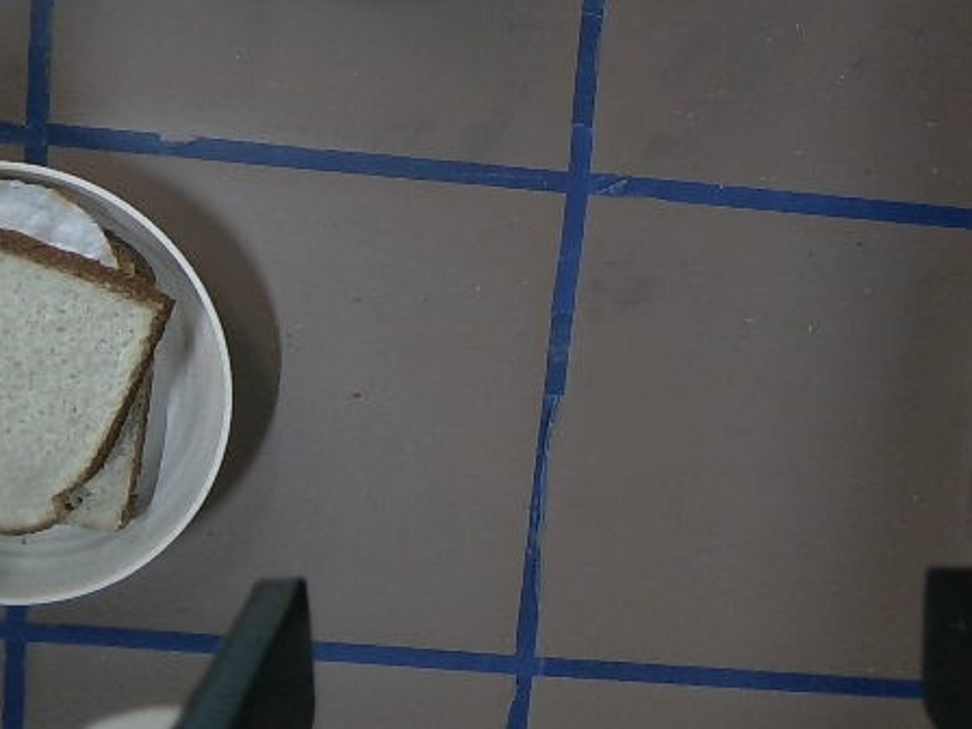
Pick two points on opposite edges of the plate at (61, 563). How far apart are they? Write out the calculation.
Actual span ≈ 19.8 cm
Opposite edges: (34, 168), (34, 602)
Apparent span = 602 - 168 = 434 px
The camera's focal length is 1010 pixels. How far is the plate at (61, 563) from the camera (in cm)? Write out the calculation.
Depth = focal length · actual span / apparent span = 1010 · 19.8 / 434 = 46.1 cm
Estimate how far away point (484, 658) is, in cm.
48.6
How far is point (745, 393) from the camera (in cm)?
47.5
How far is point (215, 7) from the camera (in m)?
0.444
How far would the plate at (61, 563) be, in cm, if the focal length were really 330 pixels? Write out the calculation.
Depth = focal length · actual span / apparent span = 330 · 19.8 / 434 = 15.1 cm
